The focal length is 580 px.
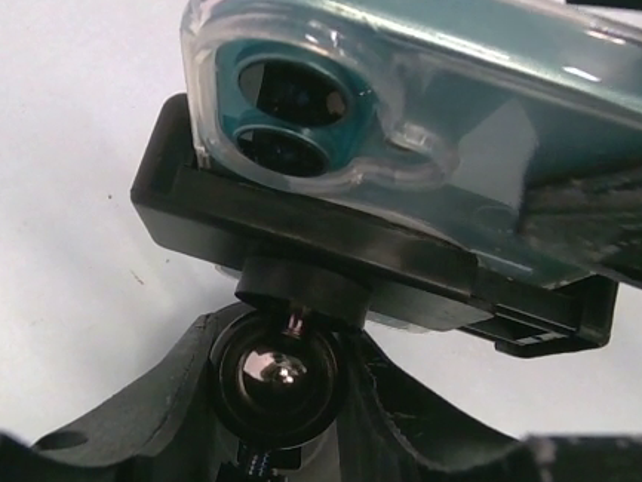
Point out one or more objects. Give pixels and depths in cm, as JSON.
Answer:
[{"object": "teal phone", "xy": [460, 91], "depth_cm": 7.3}]

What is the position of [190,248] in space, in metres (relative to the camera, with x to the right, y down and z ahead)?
(-0.030, 0.002, 0.128)

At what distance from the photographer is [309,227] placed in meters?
0.106

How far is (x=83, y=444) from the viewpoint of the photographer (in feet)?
0.246

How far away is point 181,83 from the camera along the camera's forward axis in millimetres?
324

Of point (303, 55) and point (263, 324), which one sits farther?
point (263, 324)

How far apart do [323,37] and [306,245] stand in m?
0.045

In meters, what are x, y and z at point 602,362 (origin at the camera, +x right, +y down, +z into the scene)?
(0.139, 0.061, 0.295)

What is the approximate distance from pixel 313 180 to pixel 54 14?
0.303 metres

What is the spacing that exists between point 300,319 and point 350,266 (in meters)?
0.016

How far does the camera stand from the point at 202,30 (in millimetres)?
72

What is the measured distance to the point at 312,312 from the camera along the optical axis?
0.111 meters

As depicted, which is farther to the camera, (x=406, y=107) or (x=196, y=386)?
(x=196, y=386)

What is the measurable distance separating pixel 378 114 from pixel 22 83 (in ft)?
0.983

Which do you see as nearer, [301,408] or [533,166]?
[533,166]

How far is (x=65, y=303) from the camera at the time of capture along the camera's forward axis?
0.276m

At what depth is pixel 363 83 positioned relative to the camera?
0.075 m

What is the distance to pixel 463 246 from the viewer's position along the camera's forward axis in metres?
0.110
